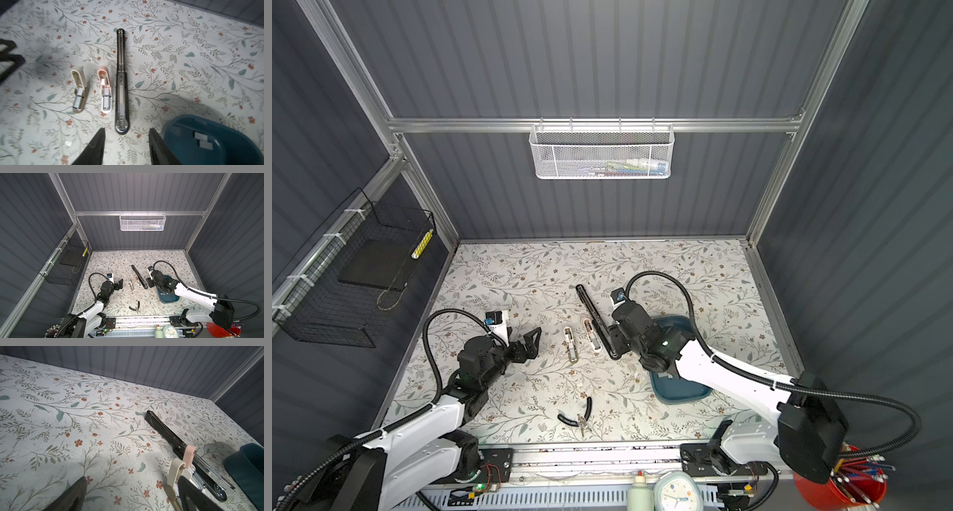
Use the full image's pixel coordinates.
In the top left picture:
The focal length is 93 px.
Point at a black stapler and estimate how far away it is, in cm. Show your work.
Location: (121, 85)
Edges: (122, 28), (122, 134)
Size in pixels = 134 − 28 = 106 px
Physical size ≈ 28.5 cm
Distance from the camera = focal length × physical size ÷ size in pixels = 93 × 28.5 ÷ 106 = 25.0 cm
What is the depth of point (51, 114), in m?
0.245
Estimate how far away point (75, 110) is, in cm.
23.5
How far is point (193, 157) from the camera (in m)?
0.202
